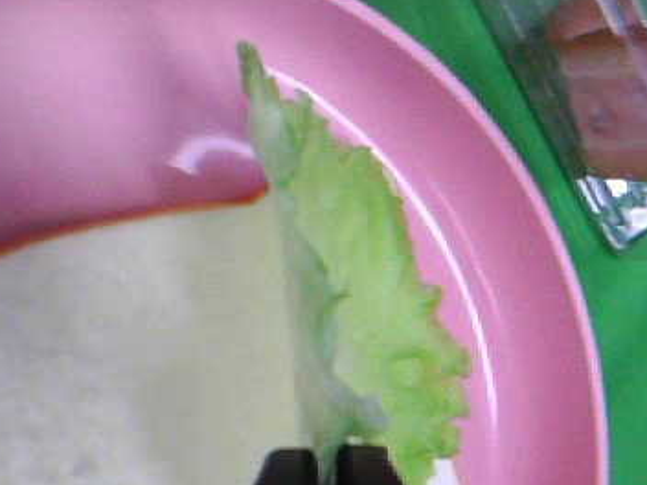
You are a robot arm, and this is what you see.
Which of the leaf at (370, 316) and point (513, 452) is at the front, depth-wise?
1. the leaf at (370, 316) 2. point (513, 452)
1
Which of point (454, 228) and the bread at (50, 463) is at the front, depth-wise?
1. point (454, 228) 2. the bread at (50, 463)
2
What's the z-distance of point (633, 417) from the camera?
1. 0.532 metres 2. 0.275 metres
2
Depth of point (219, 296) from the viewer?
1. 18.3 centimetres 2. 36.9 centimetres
1
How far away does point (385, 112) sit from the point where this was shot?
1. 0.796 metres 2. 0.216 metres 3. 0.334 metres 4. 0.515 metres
2
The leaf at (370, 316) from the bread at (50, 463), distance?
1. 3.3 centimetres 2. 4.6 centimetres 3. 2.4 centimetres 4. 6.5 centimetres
4
